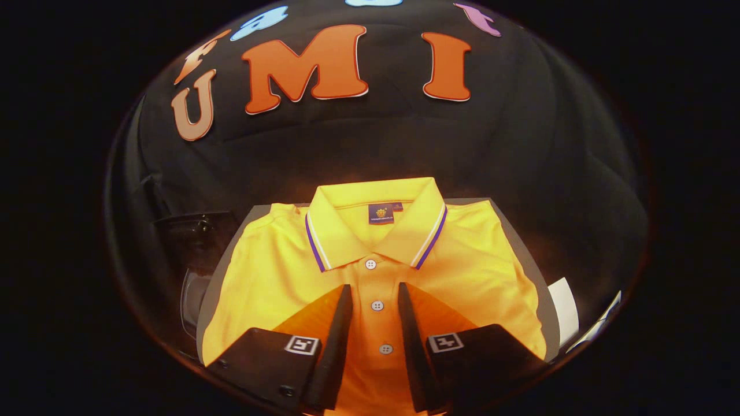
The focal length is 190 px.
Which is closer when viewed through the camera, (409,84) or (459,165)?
(409,84)

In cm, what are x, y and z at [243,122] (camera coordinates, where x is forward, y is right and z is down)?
(43.2, -44.1, -33.8)

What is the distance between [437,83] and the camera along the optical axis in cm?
41.6

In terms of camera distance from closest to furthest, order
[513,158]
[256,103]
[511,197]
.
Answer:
[256,103], [513,158], [511,197]

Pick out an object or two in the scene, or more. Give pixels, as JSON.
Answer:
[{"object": "folded yellow polo shirt", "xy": [376, 271]}]

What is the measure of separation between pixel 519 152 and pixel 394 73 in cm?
60.9

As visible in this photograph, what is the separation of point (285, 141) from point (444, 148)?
531 mm

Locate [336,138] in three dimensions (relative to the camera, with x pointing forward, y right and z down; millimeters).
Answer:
(529, -121, -254)

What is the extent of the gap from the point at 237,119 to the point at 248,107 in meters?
0.066

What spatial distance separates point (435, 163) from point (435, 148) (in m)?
0.060

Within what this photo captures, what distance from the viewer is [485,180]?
2.157 ft

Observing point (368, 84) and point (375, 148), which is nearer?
point (368, 84)

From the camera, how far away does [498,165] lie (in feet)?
2.014

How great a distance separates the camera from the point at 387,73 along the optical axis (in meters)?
0.395

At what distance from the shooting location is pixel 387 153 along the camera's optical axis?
57.8cm

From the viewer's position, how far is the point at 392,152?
1.887 ft

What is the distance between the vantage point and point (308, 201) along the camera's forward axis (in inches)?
26.44

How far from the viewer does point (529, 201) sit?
0.744m
